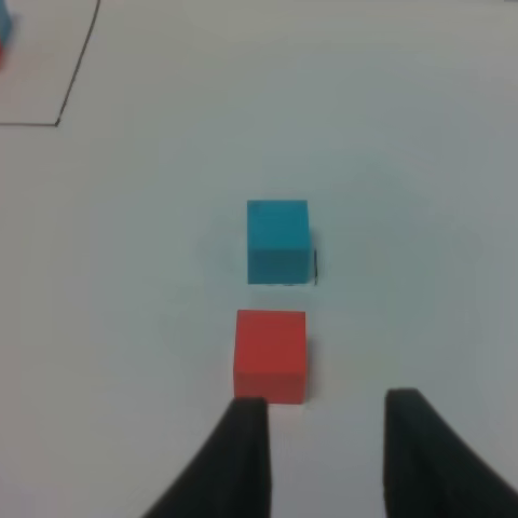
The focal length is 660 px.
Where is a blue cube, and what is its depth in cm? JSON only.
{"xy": [276, 239], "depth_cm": 41.7}
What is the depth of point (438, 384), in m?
0.400
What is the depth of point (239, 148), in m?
0.522
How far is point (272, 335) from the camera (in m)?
0.374
